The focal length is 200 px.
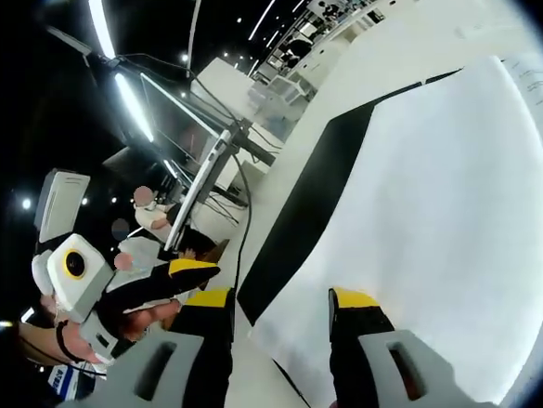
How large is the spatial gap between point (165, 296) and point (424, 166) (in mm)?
249

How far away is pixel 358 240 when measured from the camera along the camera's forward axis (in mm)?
134

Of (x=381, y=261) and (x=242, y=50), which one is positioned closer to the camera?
(x=381, y=261)

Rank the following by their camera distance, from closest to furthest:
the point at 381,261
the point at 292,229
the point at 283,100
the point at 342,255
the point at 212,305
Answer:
the point at 212,305, the point at 381,261, the point at 342,255, the point at 292,229, the point at 283,100

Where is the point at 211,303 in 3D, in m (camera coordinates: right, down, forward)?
(-0.031, 0.050, 0.087)

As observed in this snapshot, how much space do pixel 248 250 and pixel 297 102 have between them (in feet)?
10.181

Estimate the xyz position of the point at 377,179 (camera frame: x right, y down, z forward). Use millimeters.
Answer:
(89, -21, 148)

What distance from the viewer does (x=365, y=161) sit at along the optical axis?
17.5 centimetres

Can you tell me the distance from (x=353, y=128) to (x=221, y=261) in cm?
35.4

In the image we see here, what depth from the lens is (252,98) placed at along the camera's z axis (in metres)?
3.493

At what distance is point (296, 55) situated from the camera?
3.529 m

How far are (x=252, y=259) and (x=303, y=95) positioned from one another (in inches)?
116.23

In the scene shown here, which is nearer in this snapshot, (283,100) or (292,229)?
(292,229)

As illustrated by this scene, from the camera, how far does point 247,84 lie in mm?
3817

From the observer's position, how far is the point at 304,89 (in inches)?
101.15

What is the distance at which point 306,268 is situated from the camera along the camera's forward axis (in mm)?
167

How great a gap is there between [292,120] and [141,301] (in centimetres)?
363.5

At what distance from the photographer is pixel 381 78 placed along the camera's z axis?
227 millimetres

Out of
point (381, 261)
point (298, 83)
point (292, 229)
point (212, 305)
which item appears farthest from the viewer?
point (298, 83)

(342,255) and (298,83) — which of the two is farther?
(298,83)

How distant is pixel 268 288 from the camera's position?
7.86 inches

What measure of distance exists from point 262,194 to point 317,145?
15.9 cm

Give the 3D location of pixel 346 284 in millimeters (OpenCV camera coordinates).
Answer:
(51, 56, 120)
